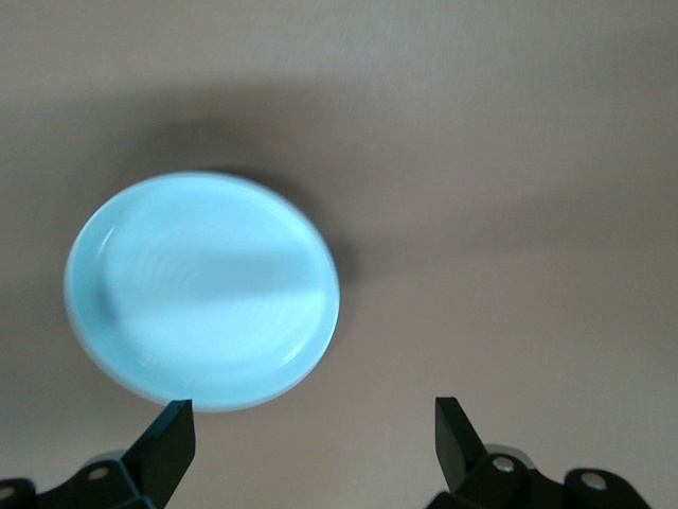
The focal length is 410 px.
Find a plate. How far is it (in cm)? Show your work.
Position in the image: (201, 283)
Edge pixels: (66, 266), (337, 314)
Size in pixels = √((337 − 66)² + (314 − 266)²) = 275 px
Physical size ≈ 19.0 cm
Distance = focal length × physical size ÷ size in pixels = 410 × 19.0 ÷ 275 = 28.3 cm
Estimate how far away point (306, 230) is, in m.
0.278
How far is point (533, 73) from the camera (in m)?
0.262
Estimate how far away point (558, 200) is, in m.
0.296
